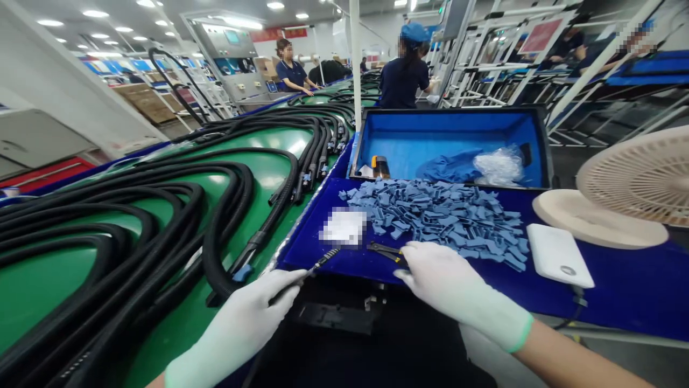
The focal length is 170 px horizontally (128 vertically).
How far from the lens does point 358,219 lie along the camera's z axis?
0.409 m

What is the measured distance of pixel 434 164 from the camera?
721 mm

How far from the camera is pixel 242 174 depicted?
77.4cm

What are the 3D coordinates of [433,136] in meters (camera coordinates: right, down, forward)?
(0.401, -0.363, 0.806)

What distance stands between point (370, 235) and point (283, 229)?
0.914 feet

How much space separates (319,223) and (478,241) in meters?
0.372

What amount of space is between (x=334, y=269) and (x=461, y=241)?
285 mm

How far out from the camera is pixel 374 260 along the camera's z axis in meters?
0.367

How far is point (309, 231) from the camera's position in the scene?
1.442ft

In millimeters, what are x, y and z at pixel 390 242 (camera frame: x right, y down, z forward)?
(99, 156, 406)

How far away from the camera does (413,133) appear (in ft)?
2.645

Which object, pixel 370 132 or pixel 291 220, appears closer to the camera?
pixel 291 220

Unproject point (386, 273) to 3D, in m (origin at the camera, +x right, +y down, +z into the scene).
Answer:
(0.077, 0.216, 0.348)

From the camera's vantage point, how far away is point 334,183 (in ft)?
1.978

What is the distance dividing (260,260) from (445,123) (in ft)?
3.222

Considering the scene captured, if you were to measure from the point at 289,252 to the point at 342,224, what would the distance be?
157 millimetres

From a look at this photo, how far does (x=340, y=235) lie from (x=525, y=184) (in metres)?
0.688

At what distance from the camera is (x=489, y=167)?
621 millimetres

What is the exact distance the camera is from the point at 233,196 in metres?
0.641
